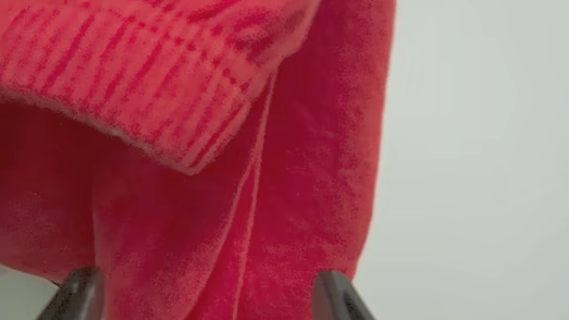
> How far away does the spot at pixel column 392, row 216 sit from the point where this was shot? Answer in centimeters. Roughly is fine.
68 centimeters
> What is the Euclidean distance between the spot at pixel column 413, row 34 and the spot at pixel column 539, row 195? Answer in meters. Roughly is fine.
0.22 meters
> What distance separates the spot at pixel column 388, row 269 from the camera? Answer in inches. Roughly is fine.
27 inches
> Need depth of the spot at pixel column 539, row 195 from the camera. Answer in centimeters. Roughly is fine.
61 centimeters
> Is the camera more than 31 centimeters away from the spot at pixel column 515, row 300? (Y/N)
Y
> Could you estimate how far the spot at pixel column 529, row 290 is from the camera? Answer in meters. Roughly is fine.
0.62 meters
